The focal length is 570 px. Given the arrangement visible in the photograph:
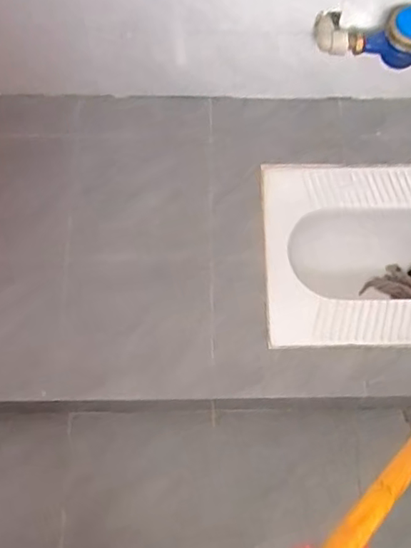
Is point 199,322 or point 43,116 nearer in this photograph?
point 199,322

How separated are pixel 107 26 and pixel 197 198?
38.9cm

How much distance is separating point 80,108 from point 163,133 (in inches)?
8.12

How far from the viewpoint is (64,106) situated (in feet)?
4.600

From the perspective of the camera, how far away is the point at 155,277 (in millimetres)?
1233

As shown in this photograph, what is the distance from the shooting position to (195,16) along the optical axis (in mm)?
1234

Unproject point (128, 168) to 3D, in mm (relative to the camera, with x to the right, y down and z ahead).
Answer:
(-172, -229, 1337)

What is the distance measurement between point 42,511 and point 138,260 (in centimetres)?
56.9

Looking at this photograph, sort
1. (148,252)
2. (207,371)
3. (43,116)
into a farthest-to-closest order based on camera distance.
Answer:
(43,116), (148,252), (207,371)

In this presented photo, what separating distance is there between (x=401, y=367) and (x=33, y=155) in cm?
93.7

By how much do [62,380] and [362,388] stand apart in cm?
59.9

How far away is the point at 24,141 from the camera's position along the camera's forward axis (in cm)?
137.3

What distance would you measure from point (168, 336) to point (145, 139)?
48.2cm

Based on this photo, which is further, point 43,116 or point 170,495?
point 43,116

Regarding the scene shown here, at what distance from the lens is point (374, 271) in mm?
1365

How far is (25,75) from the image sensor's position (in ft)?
4.486

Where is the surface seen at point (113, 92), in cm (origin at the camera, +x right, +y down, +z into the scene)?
(-20.9, -41.1, 140.2)

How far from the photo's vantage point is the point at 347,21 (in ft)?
3.965

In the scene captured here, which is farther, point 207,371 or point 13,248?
point 13,248

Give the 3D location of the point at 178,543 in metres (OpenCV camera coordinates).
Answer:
(-0.055, 0.552, 1.107)

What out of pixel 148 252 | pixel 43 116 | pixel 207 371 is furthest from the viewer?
pixel 43 116

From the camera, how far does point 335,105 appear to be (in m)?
1.389

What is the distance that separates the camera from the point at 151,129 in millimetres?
1373
